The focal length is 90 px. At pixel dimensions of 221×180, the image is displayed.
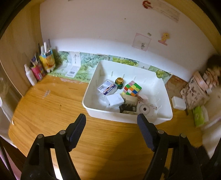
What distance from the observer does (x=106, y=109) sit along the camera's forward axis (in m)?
0.318

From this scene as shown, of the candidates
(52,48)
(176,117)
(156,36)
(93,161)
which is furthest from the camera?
(52,48)

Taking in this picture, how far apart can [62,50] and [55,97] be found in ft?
0.870

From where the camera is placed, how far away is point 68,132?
0.236 feet

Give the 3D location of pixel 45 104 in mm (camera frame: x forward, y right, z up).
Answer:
(288, -283, -53)

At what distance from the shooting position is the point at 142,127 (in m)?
0.093

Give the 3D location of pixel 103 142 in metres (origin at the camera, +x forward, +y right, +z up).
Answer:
(0.246, -0.022, -0.163)

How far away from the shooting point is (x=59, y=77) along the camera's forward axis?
0.392m

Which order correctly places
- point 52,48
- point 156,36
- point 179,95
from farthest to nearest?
point 179,95
point 52,48
point 156,36

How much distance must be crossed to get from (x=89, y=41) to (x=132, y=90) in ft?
0.959

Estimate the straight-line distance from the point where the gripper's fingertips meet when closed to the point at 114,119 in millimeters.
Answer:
149

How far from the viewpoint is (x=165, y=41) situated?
26.4 centimetres

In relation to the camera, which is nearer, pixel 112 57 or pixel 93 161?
pixel 93 161

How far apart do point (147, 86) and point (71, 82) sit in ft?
1.287

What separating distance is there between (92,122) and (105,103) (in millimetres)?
90

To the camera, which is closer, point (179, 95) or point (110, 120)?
point (110, 120)

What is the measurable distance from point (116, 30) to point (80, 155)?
1.578ft

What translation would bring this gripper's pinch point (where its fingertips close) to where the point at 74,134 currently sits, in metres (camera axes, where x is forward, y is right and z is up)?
(-0.058, -0.036, -0.007)

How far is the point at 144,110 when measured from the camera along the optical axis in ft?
0.994

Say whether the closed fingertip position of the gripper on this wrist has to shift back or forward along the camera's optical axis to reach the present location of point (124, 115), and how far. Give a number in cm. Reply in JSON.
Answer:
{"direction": "forward", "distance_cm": 9.9}

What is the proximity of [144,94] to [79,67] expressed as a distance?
0.380 m

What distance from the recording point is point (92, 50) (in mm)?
372

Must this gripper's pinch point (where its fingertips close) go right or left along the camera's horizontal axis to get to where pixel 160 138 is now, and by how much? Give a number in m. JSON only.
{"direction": "right", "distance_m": 0.048}

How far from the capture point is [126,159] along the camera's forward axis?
21.6cm

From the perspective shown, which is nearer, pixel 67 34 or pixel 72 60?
pixel 67 34

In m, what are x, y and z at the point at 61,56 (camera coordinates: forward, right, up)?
(0.410, -0.288, 0.215)

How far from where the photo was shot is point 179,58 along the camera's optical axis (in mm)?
302
